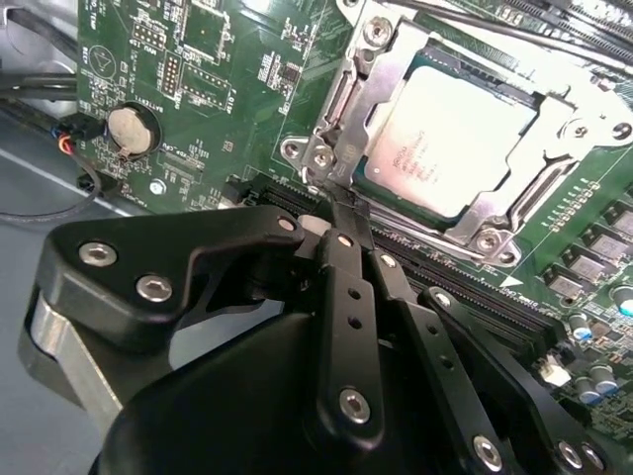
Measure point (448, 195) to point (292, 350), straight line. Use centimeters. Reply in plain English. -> I get 8.9 cm.
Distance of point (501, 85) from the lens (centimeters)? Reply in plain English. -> Point (501, 85) sits about 11.9 cm away.
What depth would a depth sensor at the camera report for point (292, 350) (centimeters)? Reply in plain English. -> It's about 7.7 cm away.
